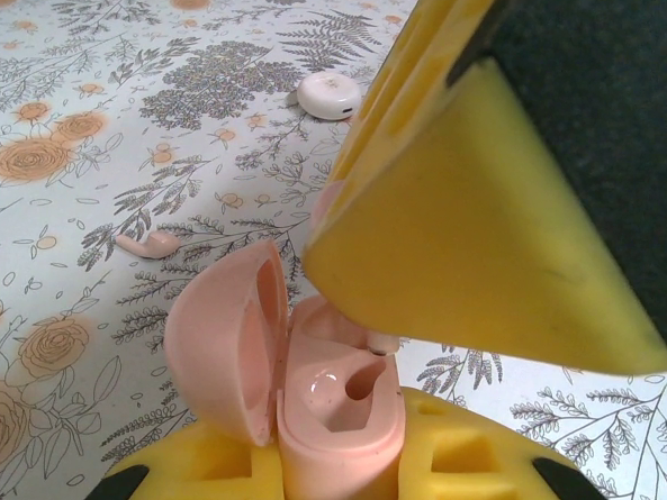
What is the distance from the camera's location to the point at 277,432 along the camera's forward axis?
0.068 metres

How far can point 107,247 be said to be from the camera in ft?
0.755

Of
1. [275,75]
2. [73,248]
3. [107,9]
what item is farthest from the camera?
[107,9]

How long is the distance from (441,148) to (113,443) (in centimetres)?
18.1

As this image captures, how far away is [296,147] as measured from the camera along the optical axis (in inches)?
12.13

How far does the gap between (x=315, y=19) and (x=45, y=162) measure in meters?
0.319

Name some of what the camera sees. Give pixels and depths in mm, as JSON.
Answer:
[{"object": "bench", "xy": [69, 353], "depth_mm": 189}, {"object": "open charging case", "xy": [327, 416], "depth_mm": 70}]

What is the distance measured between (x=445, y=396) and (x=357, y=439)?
0.479 feet

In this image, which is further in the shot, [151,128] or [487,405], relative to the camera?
[151,128]

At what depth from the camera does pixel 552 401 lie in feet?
0.652

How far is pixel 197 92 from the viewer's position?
1.127ft

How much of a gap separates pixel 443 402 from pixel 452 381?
0.130 meters

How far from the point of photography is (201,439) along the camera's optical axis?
0.070 m

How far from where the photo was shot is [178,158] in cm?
28.6

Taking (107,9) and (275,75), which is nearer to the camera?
(275,75)

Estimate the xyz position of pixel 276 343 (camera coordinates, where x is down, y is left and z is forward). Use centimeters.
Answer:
(1.8, 1.1, 8.3)

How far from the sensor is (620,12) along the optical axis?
30 mm

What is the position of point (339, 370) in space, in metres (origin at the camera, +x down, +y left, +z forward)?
(0.021, -0.001, 0.077)
